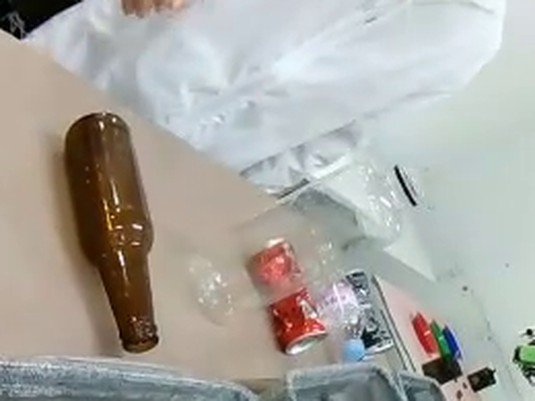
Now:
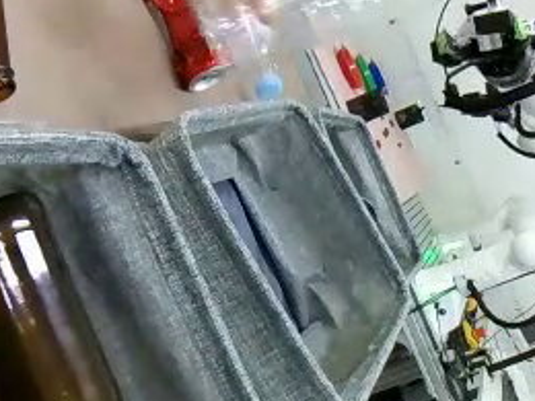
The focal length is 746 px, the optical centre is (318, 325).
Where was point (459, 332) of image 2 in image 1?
out of view
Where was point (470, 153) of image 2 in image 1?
out of view
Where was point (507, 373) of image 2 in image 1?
out of view
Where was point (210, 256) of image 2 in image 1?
out of view
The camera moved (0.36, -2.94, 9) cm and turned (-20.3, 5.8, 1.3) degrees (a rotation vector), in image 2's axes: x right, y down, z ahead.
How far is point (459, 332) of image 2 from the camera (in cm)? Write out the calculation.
Match in image 1: out of view, so can't triangulate
Depth by eye ≈ 214.5 cm
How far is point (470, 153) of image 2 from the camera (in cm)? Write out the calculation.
Match in image 1: out of view, so can't triangulate
Depth by eye ≈ 310.5 cm
